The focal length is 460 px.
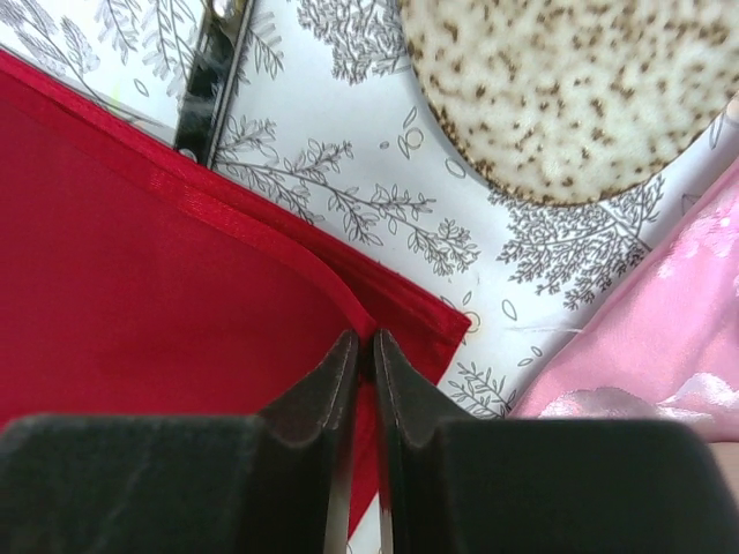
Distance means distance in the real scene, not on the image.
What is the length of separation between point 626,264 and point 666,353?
0.102ft

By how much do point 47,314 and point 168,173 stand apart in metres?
0.070

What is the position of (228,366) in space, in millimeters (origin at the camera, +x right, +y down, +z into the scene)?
(-50, 30, 161)

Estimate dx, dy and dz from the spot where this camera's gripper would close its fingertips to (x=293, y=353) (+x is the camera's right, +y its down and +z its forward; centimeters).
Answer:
(-2.5, 0.6, 1.0)

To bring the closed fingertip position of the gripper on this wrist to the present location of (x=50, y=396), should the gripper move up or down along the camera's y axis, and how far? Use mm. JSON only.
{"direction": "down", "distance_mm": 24}

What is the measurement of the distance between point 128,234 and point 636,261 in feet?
0.561

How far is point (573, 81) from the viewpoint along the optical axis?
0.137 m

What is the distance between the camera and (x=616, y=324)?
142 millimetres

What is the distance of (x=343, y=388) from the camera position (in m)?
0.100

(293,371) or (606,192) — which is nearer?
(606,192)

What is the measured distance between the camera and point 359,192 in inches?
5.94

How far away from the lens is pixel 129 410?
0.554ft

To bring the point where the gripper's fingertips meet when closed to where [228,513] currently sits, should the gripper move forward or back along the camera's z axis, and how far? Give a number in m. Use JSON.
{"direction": "back", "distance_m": 0.112}

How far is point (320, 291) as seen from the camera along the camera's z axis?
0.154m

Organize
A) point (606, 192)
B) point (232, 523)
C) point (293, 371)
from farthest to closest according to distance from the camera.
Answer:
point (293, 371) > point (606, 192) > point (232, 523)

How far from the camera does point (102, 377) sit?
0.165m

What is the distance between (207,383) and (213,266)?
0.144ft

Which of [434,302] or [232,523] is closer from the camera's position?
[232,523]

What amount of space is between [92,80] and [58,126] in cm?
1.9

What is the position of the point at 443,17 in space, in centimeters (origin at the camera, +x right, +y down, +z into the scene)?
(2.2, -7.8, 13.4)

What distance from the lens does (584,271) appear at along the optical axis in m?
0.153

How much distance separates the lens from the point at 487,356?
0.523 feet

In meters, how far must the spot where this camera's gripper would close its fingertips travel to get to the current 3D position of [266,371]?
0.039

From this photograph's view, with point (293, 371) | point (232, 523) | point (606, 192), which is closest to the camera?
point (232, 523)

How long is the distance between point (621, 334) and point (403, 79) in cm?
10.6

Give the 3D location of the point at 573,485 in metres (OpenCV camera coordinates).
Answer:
(0.014, 0.014, 0.031)

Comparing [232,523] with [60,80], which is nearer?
[232,523]
